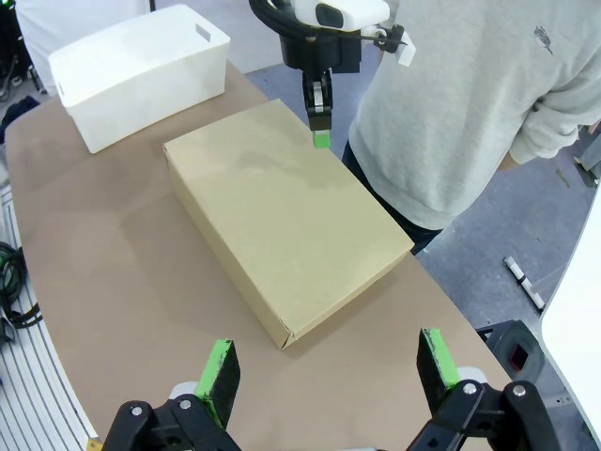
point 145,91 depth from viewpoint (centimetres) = 55.4
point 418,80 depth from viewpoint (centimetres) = 47.1
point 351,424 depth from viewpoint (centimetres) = 40.8
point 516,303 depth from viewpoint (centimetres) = 141.1
